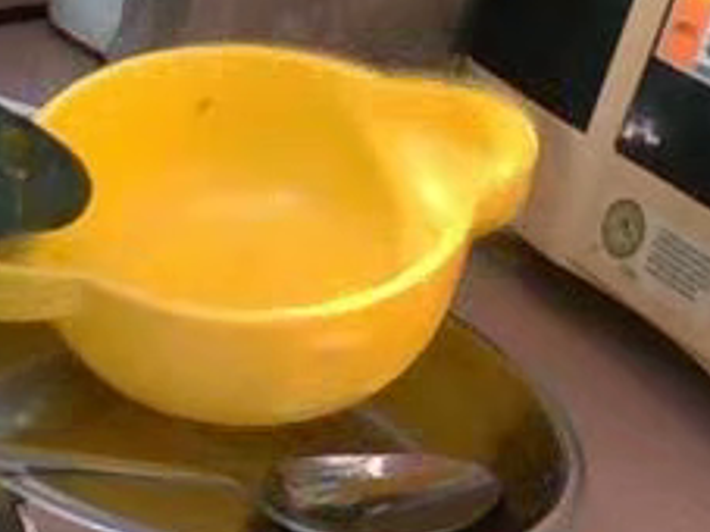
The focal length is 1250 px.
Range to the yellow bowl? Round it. The camera sees the yellow bowl at a depth of 13 inches.
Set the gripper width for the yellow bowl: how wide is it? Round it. The real-world width of the yellow bowl is close to 4 inches.
